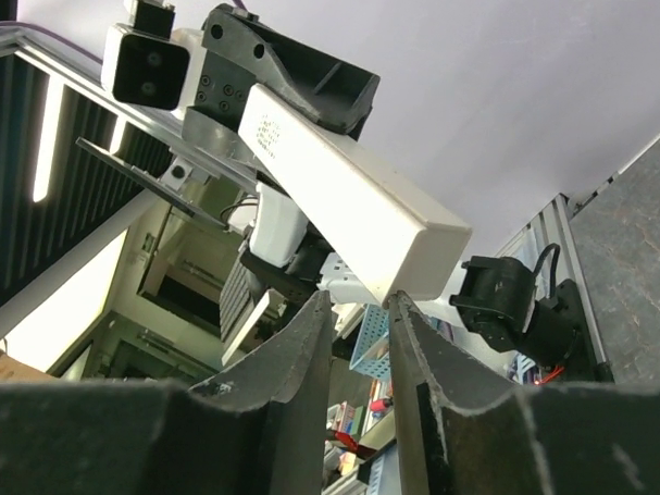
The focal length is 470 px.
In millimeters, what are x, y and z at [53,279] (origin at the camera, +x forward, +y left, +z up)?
(4076, 2289, -262)

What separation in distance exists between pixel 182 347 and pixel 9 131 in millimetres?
2348

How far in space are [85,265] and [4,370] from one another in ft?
3.50

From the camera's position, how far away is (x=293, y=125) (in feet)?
0.67

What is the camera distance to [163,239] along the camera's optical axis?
4.56 meters

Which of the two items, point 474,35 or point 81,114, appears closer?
point 474,35

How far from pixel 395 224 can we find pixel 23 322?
4573 millimetres

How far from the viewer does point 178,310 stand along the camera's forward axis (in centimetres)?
458.3

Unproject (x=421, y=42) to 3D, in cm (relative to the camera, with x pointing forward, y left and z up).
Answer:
(67.2, -13.4, 29.8)

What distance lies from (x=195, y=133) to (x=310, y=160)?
0.13 m

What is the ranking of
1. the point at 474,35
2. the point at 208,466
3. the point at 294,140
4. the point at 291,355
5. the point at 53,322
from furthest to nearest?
the point at 53,322, the point at 474,35, the point at 294,140, the point at 291,355, the point at 208,466

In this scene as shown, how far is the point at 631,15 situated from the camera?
0.58 metres

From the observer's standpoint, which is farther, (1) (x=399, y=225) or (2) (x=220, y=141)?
(2) (x=220, y=141)

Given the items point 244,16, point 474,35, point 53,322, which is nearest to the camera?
point 244,16

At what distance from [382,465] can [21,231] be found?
3.71 metres

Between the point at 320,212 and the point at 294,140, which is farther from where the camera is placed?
the point at 294,140

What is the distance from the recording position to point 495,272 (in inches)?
19.48

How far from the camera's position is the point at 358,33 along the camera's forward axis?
68.9 centimetres

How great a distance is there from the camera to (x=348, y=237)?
16.3 centimetres

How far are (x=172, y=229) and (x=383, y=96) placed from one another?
4.11m

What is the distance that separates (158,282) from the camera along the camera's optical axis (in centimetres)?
457.1

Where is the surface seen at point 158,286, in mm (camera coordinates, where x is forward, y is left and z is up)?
(4570, 1612, -369)

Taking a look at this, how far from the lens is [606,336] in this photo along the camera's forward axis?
19.00 inches
